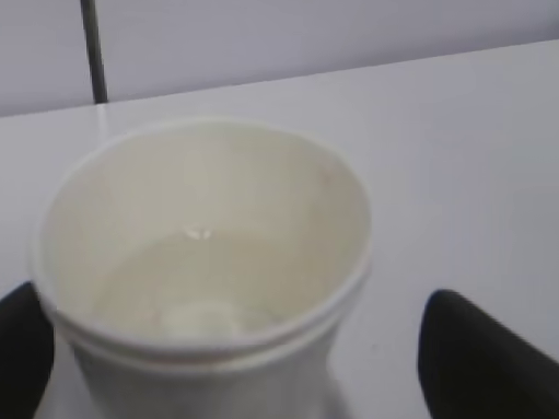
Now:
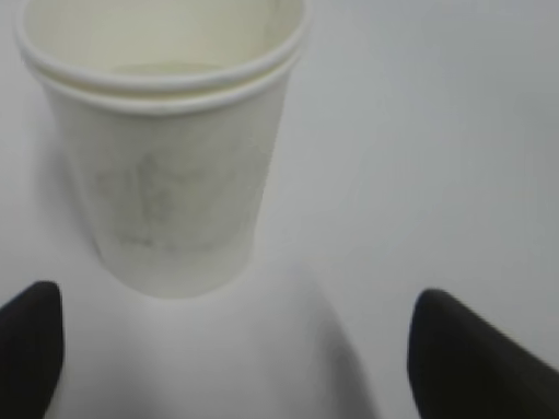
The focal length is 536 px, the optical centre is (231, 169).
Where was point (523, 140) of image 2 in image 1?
out of view
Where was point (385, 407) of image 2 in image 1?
out of view
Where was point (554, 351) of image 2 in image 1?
out of view
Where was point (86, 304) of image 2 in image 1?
out of view
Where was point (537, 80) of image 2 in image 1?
out of view
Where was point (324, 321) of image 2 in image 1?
out of view
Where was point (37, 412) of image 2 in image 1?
on the gripper
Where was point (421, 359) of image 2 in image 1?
on the gripper
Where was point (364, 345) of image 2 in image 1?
out of view
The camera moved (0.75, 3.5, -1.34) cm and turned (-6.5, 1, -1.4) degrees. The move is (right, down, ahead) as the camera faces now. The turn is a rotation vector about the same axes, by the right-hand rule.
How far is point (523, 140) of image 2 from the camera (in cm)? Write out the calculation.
Match in image 1: out of view, so can't triangulate
Estimated depth ≈ 23.1 cm
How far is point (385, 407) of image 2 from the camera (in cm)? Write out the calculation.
Match in image 1: out of view, so can't triangulate
Estimated depth ≈ 13.9 cm
